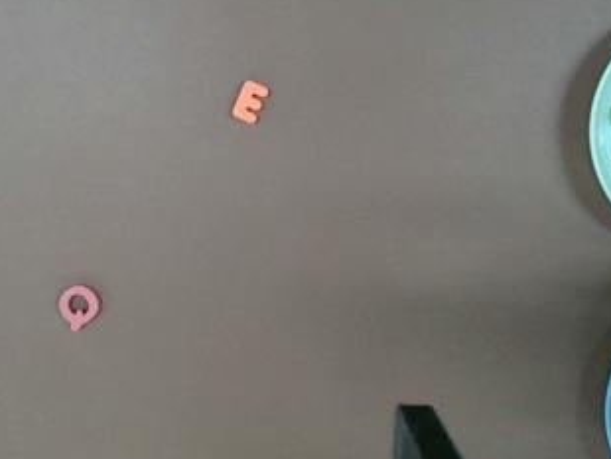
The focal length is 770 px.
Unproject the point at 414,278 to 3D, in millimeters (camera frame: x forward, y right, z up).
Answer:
(653, 88, -39)

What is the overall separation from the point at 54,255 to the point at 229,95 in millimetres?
199

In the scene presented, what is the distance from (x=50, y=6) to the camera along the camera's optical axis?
59.6 cm

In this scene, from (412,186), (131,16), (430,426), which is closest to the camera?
(430,426)

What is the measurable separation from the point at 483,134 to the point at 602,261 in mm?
143

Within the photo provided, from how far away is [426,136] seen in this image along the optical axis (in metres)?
0.635

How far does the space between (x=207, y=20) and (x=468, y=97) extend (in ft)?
0.725

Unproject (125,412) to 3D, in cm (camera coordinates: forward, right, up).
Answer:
(65.5, -15.5, -15.6)

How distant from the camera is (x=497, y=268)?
0.657 meters

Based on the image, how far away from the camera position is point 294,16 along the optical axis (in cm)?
61.2

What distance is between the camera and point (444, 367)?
0.667 metres

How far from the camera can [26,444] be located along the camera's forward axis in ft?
2.145

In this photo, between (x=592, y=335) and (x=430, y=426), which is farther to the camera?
(x=592, y=335)

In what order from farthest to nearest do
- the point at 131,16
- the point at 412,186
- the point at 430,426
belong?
the point at 412,186, the point at 131,16, the point at 430,426

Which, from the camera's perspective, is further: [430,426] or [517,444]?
[517,444]

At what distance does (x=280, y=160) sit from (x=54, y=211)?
0.194 m

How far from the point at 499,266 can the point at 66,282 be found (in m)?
0.361

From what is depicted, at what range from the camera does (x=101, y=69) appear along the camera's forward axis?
0.607 meters

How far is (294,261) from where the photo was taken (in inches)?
25.35

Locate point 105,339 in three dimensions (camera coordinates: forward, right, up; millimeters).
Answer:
(644, -170, -93)

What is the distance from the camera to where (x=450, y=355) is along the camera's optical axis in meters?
0.666

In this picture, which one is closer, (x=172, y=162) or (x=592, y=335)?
(x=172, y=162)
